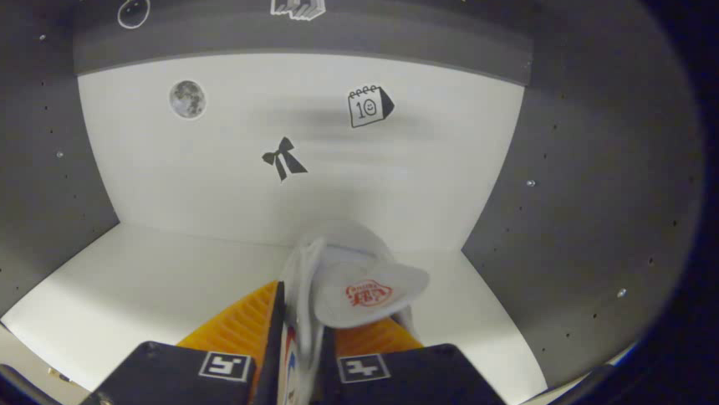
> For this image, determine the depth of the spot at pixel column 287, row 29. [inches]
6.8
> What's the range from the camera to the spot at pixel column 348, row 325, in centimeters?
10.9
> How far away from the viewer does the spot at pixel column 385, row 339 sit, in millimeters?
99
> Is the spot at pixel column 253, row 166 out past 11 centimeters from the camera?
Yes.
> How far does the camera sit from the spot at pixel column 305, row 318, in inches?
4.6
